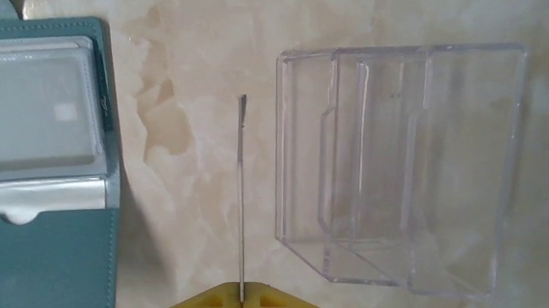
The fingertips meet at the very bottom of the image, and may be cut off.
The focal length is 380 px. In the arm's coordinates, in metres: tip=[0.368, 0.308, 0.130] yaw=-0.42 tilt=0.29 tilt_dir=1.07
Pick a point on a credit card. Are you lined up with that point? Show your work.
Credit card: at (242, 194)
Going straight down, the gripper lands at: (236, 189)
Error right in the image ≈ 0.003 m
Error up in the image ≈ -0.003 m
Image right, in the arm's axes = (cos(yaw), sin(yaw)) = (cos(-0.42), sin(-0.42)) = (0.913, -0.408)
Image up, in the arm's axes = (-sin(yaw), cos(yaw)) = (0.408, 0.913)
Move = error right * image right + error up * image up = 0.003 * (0.913, -0.408) + (-0.003) * (0.408, 0.913) = (0.002, -0.004) m
New position = tip + move = (0.368, 0.308) + (0.002, -0.004) = (0.370, 0.304) m
Length of the move = sqrt(0.002^2 + (-0.004)^2) = 0.004 m
Lined up (within 0.02 m)? 0.004 < 0.02, so yes
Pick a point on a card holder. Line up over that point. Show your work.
Card holder: at (19, 281)
Going straight down, the gripper lands at: (236, 189)
Error right in the image ≈ -0.109 m
Error up in the image ≈ -0.040 m
Image right, in the arm's axes = (cos(yaw), sin(yaw)) = (cos(-0.42), sin(-0.42)) = (0.913, -0.408)
Image up, in the arm's axes = (-sin(yaw), cos(yaw)) = (0.408, 0.913)
Move = error right * image right + error up * image up = -0.109 * (0.913, -0.408) + (-0.040) * (0.408, 0.913) = (-0.116, 0.008) m
New position = tip + move = (0.368, 0.308) + (-0.116, 0.008) = (0.252, 0.316) m
Length of the move = sqrt((-0.116)^2 + 0.008^2) = 0.116 m
Lined up to begin with (within 0.02 m)? 0.116 >= 0.02, so no
